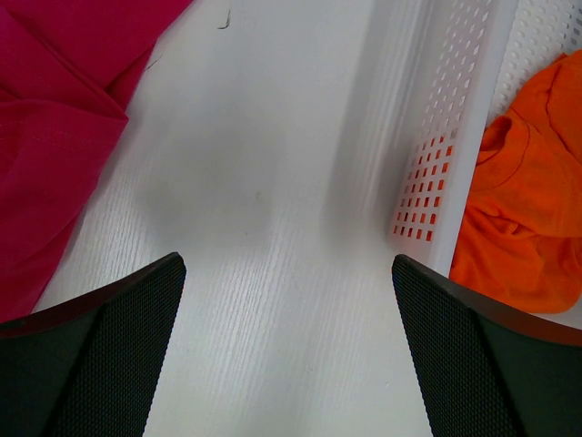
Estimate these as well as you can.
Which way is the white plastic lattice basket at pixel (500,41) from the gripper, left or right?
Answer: Right, as far as I can tell.
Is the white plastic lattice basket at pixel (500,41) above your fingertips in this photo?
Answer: Yes.
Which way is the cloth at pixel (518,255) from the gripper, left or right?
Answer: Right, as far as I can tell.
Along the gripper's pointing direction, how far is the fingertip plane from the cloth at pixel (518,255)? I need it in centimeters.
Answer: The cloth at pixel (518,255) is 6.0 cm ahead.
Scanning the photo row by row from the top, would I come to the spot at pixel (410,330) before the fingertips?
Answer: No.
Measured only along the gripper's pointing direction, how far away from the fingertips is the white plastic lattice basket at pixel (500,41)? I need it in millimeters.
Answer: Approximately 102 mm.
